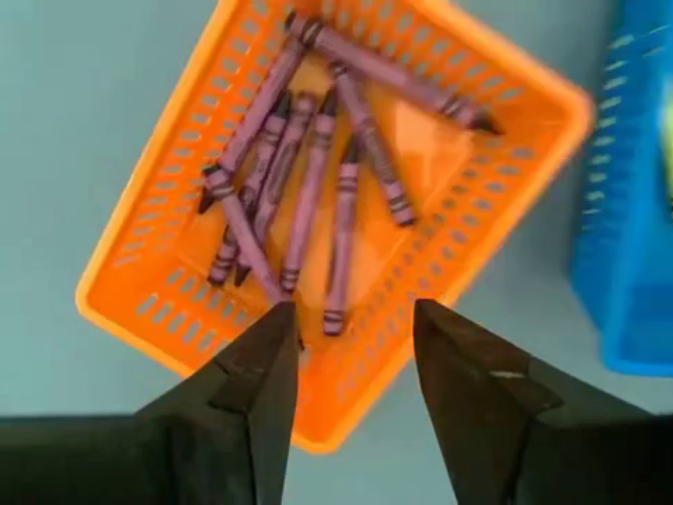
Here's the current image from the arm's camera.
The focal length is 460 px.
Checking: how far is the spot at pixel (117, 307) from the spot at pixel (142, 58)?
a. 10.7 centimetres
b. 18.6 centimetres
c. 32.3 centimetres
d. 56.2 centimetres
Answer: a. 10.7 centimetres
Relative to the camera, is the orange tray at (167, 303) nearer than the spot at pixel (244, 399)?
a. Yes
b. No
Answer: b. No
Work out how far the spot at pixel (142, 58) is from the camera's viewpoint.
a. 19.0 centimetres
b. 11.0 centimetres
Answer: a. 19.0 centimetres
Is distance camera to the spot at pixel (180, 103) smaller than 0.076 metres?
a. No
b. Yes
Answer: a. No
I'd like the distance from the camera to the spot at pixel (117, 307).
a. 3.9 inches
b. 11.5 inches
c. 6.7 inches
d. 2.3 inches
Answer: c. 6.7 inches
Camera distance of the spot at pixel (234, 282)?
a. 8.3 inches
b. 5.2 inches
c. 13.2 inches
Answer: a. 8.3 inches
